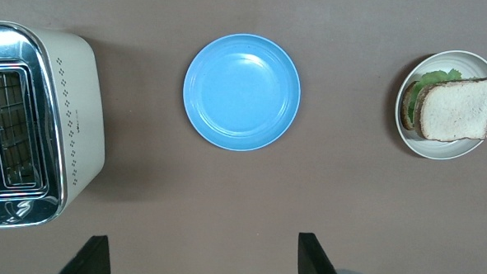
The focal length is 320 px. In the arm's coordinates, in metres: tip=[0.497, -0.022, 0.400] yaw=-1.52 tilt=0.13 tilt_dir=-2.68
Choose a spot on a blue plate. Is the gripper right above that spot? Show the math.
Blue plate: at (242, 84)
Spot straight below the gripper: (208, 110)
Offset right in the image: about 0.061 m
Offset up in the image: about 0.042 m
Image right, in the arm's axes = (cos(yaw), sin(yaw)) = (cos(-1.52), sin(-1.52)) = (0.051, -0.999)
Image up, in the arm's axes = (-sin(yaw), cos(yaw)) = (0.999, 0.051)
Move = offset right * image right + offset up * image up = 0.061 * (0.051, -0.999) + 0.042 * (0.999, 0.051) = (0.045, -0.059) m
New position = tip + move = (0.497, -0.022) + (0.045, -0.059) = (0.542, -0.081) m
Distance to move = sqrt(0.045^2 + (-0.059)^2) = 0.074 m
Lined up (within 0.02 m)? 0.074 >= 0.02, so no
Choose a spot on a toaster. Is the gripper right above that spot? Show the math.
Toaster: at (31, 127)
Spot straight below the gripper: (208, 110)
Offset right in the image: about -0.209 m
Offset up in the image: about 0.014 m (measured parallel to the ground, though from here the point appears below the landing spot)
Image right, in the arm's axes = (cos(yaw), sin(yaw)) = (cos(-1.52), sin(-1.52)) = (0.051, -0.999)
Image up, in the arm's axes = (-sin(yaw), cos(yaw)) = (0.999, 0.051)
Move = offset right * image right + offset up * image up = -0.209 * (0.051, -0.999) + 0.014 * (0.999, 0.051) = (0.003, 0.210) m
New position = tip + move = (0.497, -0.022) + (0.003, 0.210) = (0.500, 0.188) m
Distance to move = sqrt(0.003^2 + 0.210^2) = 0.210 m
Lined up (within 0.02 m)? 0.210 >= 0.02, so no
